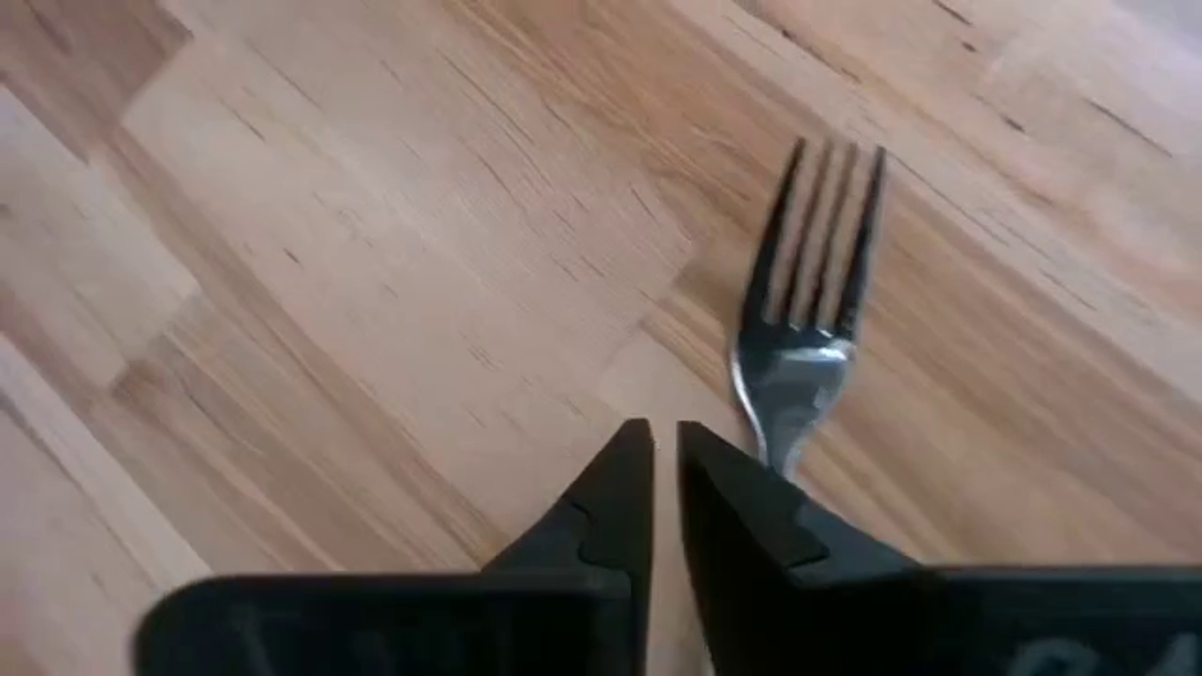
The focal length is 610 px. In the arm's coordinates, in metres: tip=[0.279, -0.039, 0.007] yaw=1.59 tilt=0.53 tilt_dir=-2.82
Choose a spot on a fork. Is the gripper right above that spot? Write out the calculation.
Fork: at (791, 359)
Where the gripper would land: (678, 440)
Error right in the picture ≈ 0.023 m
Error up in the picture ≈ 0.017 m
Picture right, in the arm's axes = (cos(yaw), sin(yaw)) = (cos(1.59), sin(1.59)) = (-0.019, 1.000)
Picture up, in the arm's axes = (-sin(yaw), cos(yaw)) = (-1.000, -0.019)
Move = error right * picture right + error up * picture up = 0.023 * (-0.019, 1.000) + 0.017 * (-1.000, -0.019) = (-0.017, 0.023) m
Goal = tip + move = (0.279, -0.039) + (-0.017, 0.023) = (0.262, -0.016) m
Length of the move = sqrt((-0.017)^2 + 0.023^2) = 0.029 m
Lined up (within 0.02 m)? 0.029 >= 0.02, so no
